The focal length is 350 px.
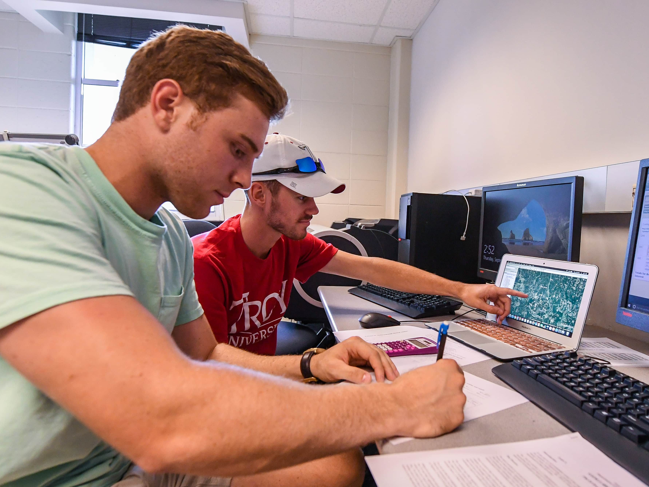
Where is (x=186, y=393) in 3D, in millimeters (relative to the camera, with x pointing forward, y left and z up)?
(385, 151, -163)

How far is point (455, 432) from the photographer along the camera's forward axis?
0.50 metres

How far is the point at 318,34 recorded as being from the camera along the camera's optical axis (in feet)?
9.84

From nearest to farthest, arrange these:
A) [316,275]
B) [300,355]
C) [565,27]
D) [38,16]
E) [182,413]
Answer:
[182,413], [300,355], [565,27], [316,275], [38,16]

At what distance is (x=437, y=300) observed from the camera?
1205 mm

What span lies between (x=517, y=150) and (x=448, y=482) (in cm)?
145

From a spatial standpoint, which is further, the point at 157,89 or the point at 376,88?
the point at 376,88

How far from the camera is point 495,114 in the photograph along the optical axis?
1.68 meters

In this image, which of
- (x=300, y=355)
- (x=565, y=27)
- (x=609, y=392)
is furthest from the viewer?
(x=565, y=27)

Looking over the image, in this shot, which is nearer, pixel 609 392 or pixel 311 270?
pixel 609 392

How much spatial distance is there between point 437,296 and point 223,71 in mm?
1026

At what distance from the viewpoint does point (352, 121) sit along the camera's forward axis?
320 centimetres

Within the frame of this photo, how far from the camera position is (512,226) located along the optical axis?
1201 millimetres

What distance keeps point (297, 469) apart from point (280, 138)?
985 millimetres

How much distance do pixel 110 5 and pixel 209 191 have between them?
2792 millimetres

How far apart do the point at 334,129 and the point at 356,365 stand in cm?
277

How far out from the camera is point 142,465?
1.21 ft

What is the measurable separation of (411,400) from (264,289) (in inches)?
30.2

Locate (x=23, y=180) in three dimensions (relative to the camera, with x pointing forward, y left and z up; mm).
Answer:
(442, 376, 78)

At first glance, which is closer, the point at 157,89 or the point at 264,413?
the point at 264,413

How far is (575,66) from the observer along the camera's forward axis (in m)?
1.19

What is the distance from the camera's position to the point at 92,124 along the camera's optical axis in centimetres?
316

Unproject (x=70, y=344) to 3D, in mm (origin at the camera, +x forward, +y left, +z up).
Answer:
(368, 265, -105)
